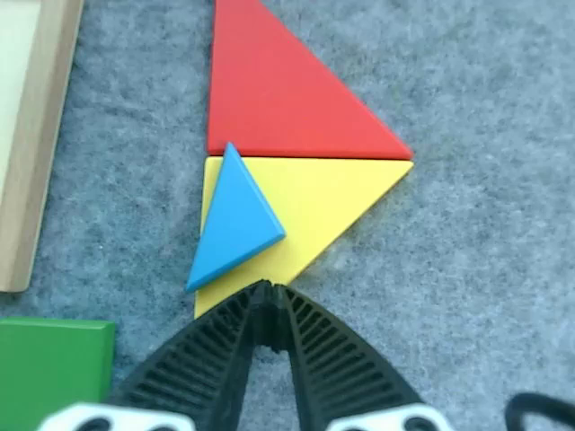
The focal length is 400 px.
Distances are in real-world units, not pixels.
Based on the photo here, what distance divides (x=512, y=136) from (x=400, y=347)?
0.260 ft

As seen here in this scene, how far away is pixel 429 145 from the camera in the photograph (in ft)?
0.451

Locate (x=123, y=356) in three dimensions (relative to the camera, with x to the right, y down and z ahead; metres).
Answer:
(-0.057, 0.046, 0.133)

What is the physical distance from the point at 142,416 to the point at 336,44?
12.7 centimetres

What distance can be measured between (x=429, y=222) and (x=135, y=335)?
0.104m

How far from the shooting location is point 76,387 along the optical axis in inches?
4.82

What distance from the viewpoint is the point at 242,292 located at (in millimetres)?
111

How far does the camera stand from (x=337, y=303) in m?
0.132

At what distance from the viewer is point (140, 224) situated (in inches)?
5.45

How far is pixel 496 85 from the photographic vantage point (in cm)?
13.9

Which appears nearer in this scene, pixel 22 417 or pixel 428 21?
pixel 22 417

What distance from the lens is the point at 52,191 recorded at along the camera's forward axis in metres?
0.141

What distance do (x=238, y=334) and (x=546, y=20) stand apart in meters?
0.147

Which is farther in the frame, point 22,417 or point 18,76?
point 18,76

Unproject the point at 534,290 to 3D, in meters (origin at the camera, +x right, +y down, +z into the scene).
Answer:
(0.075, 0.024, 0.130)

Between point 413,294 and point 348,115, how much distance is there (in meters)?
0.062

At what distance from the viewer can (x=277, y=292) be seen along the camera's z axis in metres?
0.115

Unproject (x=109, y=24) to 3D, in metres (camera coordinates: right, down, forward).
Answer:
(-0.069, -0.070, 0.149)

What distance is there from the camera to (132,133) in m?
0.143

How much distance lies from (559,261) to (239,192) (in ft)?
0.341
